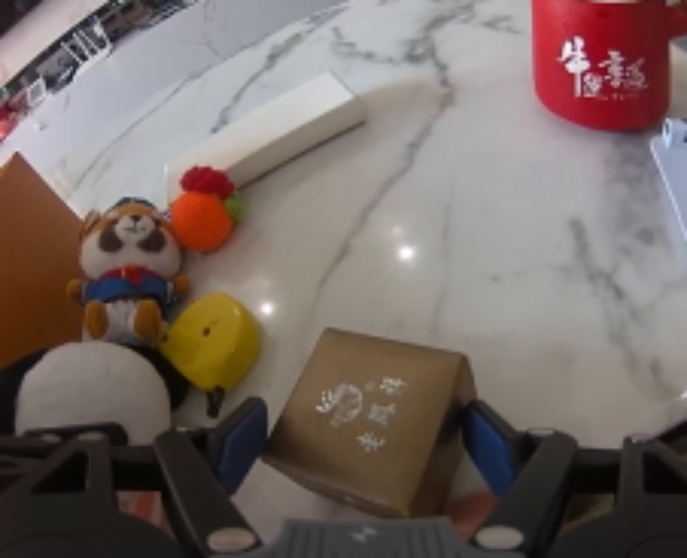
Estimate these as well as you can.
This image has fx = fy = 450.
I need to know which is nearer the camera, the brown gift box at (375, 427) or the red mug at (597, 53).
The brown gift box
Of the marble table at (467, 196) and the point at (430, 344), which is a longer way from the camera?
The marble table at (467, 196)
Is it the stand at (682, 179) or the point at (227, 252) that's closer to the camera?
The stand at (682, 179)
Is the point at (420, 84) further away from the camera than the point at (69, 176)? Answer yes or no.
No
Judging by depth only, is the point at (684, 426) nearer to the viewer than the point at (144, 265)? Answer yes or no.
Yes
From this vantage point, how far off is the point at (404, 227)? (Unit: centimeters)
25.0 centimeters
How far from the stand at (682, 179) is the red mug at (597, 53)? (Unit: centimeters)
8.1 centimeters
